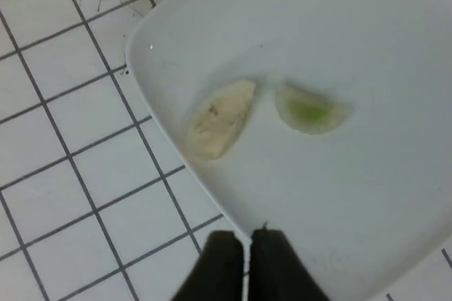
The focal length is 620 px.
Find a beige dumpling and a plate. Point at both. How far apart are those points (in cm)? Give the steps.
Beige dumpling: pixel (218, 119), depth: about 39.0 cm
Plate: pixel (407, 47), depth: about 43.7 cm
Gap across the image: about 14.1 cm
Depth gap = 43.7 - 39.0 = 4.7 cm
Total distance = sqrt(gap across the image^2 + depth gap^2) = sqrt(14.1^2 + 4.7^2) = 14.9 cm
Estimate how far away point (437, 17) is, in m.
0.444
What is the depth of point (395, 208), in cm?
41.0
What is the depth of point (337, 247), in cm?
40.0
